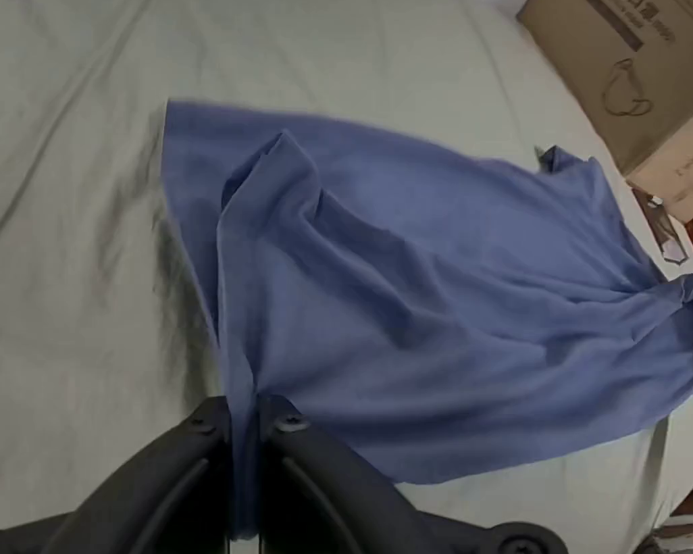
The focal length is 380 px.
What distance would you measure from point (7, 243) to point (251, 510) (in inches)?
8.23

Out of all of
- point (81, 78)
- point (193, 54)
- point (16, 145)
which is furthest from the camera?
point (193, 54)

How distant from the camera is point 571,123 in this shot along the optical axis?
25.30 inches

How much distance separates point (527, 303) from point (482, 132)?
0.24 metres

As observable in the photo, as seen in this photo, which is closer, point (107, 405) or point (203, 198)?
point (107, 405)

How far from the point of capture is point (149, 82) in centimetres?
25.6

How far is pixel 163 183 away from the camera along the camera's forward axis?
0.22 metres

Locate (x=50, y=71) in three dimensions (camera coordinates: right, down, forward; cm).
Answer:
(-23.7, -17.3, 22.0)

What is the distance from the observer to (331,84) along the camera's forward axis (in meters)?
0.35

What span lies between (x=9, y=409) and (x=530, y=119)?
68.3 centimetres

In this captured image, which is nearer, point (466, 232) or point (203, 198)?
point (203, 198)

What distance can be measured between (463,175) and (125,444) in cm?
32.9

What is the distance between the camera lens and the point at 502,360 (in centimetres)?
24.8

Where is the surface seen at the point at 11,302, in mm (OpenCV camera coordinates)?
(-184, 19, 157)

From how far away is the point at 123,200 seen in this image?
0.692 feet

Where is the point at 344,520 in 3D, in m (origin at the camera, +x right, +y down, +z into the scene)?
(0.002, 0.045, 0.063)

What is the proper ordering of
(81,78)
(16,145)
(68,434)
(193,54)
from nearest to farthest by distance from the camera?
(68,434)
(16,145)
(81,78)
(193,54)

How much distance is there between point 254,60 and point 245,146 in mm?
135

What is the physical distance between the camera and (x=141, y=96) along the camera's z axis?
0.25 meters

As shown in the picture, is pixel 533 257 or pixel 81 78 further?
pixel 533 257

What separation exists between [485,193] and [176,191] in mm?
268

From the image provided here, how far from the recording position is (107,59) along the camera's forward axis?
0.814 feet

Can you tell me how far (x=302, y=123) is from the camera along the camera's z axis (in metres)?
0.28
